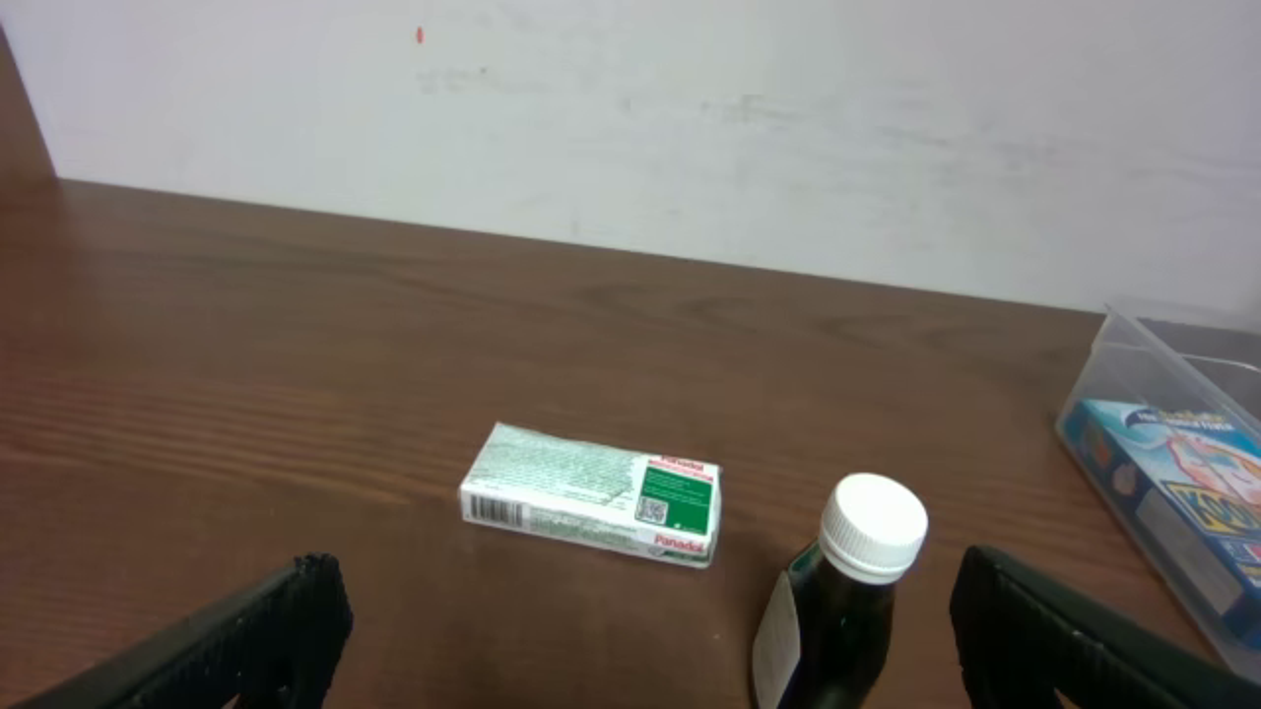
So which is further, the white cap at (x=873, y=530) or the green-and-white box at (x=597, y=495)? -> the green-and-white box
